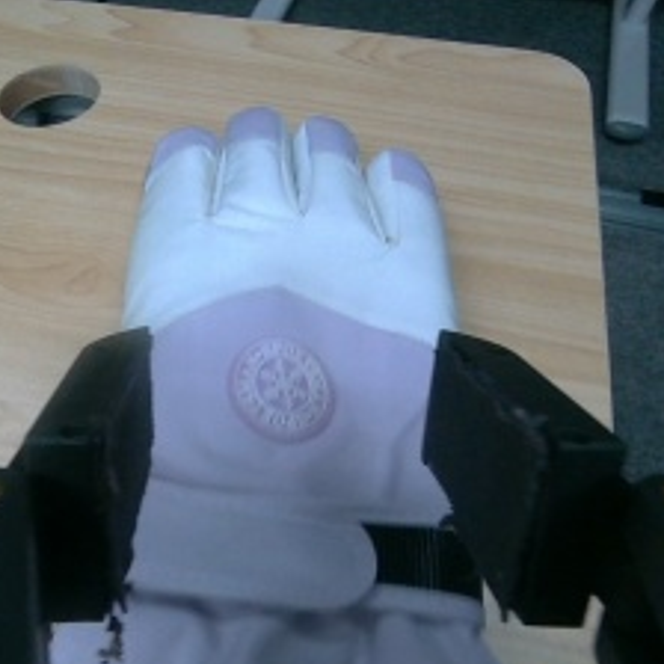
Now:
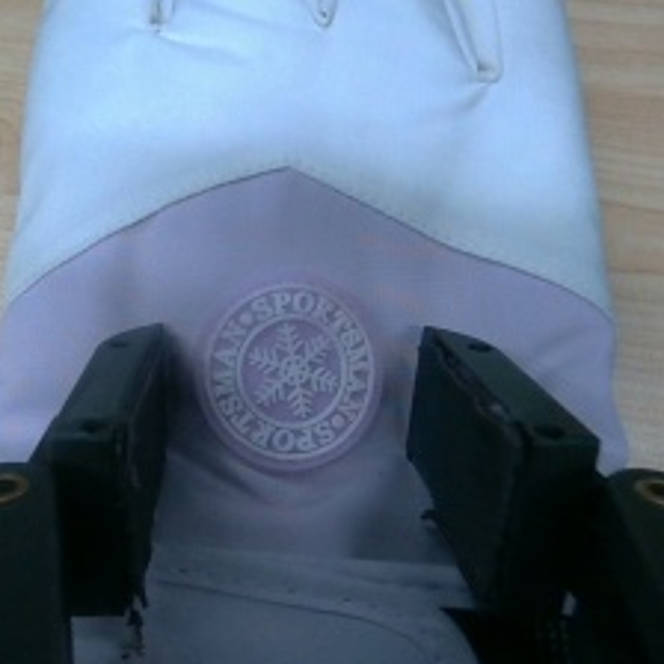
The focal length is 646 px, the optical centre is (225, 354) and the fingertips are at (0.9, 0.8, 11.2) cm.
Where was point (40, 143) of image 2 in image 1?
[141, 277]
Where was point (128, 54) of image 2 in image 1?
[193, 231]
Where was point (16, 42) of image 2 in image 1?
[109, 213]
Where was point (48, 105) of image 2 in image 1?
[147, 256]
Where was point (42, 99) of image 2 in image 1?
[143, 253]
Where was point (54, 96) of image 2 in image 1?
[150, 251]
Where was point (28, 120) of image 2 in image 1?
[132, 263]
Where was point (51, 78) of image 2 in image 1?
[149, 242]
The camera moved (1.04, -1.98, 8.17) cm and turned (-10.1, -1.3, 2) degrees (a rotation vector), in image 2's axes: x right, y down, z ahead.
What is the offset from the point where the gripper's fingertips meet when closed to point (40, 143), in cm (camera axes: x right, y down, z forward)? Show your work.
In image 1: (141, 277)
Lens distortion: small
With the camera's turn undone = (141, 277) rotated by (10.1, 1.3, -2) degrees = (148, 161)
Disparity in x = 148 - 40 = 108 px
Pixels from centre = 148 - 225 = -77 px
Depth = (focal length × move right - pixels from centre × move ahead) / disparity = (646 × 1.04 - (-77) × 8.17) / 108 = (671.84 - (-629.09)) / 108 = 1300.93 / 108 = 12.0 cm
Right of the camera = (x - centre x) × depth / focal length = (40 - 225) × 12.0 / 646 = -3.4 cm
Down from the camera = (y - centre y) × depth / focal length = (143 - 354) × 12.0 / 646 = -3.9 cm
Offset = (right, down, depth) - fingertips = (-3.4, -3.9, 12.0) - (0.9, 0.8, 11.2) = (-4.3, -4.7, 0.8) cm
Between the fingers? no
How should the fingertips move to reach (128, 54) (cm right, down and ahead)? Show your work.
In image 1: (193, 231)
Lens distortion: small
With the camera's turn undone = (193, 231) rotated by (10.1, 1.3, -2) degrees = (200, 109)
Disparity in x = 200 - 128 = 72 px
Pixels from centre = 200 - 225 = -25 px
Depth = (focal length × move right - pixels from centre × move ahead) / disparity = (646 × 1.04 - (-25) × 8.17) / 72 = (671.84 - (-204.25)) / 72 = 876.09 / 72 = 12.2 cm
Right of the camera = (x - centre x) × depth / focal length = (128 - 225) × 12.2 / 646 = -1.8 cm
Down from the camera = (y - centre y) × depth / focal length = (54 - 354) × 12.2 / 646 = -5.7 cm
Offset = (right, down, depth) - fingertips = (-1.8, -5.7, 12.2) - (0.9, 0.8, 11.2) = (-2.7, -6.5, 1.0) cm
Between the fingers? no
